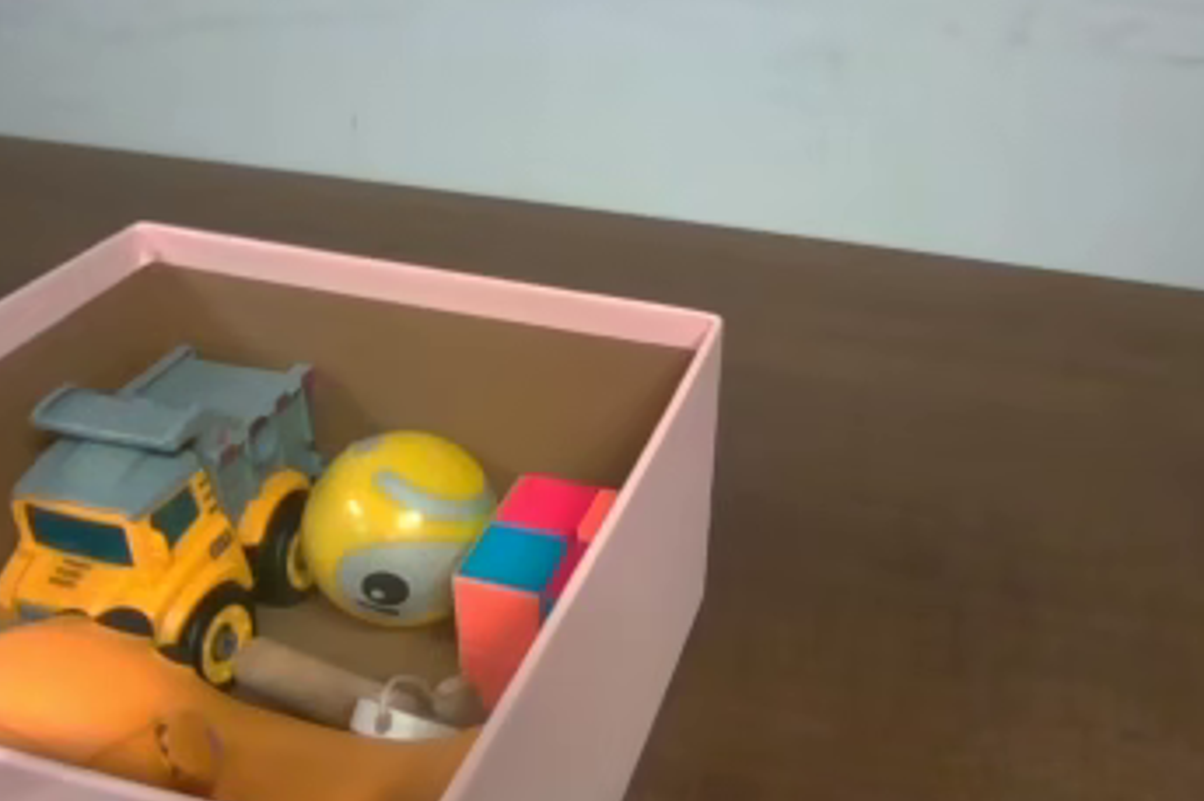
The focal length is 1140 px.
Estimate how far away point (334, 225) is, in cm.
60.3
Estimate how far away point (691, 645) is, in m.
0.350
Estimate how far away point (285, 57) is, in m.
0.633
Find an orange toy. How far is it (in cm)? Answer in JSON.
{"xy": [64, 690], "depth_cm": 23.4}
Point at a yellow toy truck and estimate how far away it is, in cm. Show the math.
Pixel: (166, 487)
Edge pixels: (24, 474), (298, 533)
Size in the image = sqrt((298 - 24)^2 + (533 - 474)^2) = 280 px
Actual size: about 7.3 cm
Distance from the camera = focal length * actual size / size in the image = 1140 * 7.3 / 280 = 29.7 cm
